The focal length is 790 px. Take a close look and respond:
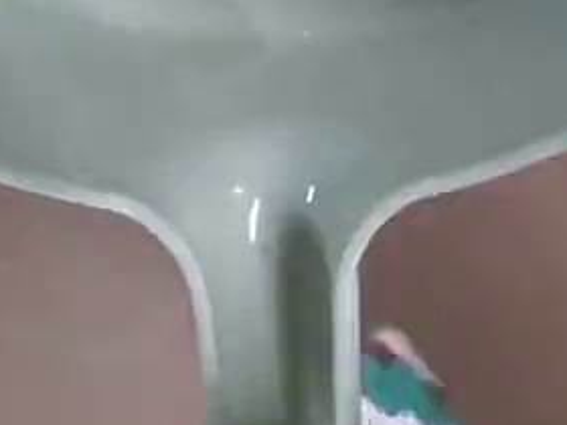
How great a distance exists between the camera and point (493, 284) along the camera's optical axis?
1.525 feet

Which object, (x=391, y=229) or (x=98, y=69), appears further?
(x=391, y=229)

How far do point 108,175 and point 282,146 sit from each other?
35 mm

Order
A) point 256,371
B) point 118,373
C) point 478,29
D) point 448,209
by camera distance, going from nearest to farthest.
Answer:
point 256,371 → point 478,29 → point 448,209 → point 118,373

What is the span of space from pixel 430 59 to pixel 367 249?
1.028 ft

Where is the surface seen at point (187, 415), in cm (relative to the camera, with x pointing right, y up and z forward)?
(-6.4, -13.7, 53.8)

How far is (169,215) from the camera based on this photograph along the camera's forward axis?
5.75 inches

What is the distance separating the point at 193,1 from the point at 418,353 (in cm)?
35.2

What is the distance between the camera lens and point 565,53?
0.478 ft

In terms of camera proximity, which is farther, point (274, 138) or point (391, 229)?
point (391, 229)

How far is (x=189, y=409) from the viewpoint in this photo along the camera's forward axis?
0.54m

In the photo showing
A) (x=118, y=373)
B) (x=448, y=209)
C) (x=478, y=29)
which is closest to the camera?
(x=478, y=29)

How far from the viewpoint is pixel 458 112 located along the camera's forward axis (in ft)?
0.49

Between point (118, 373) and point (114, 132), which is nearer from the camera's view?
point (114, 132)

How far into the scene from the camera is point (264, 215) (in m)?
0.15

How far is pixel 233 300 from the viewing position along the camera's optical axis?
0.475 feet

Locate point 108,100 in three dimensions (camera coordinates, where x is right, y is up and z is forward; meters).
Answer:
(-0.037, 0.024, 0.168)

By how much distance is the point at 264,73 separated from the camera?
0.578 ft

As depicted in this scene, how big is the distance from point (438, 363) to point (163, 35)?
1.178 feet

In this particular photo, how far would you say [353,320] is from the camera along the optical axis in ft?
0.46

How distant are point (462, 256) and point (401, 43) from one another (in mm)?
307

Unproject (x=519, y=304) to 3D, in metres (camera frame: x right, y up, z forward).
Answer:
(0.143, -0.056, 0.466)

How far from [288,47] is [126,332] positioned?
37.7 cm
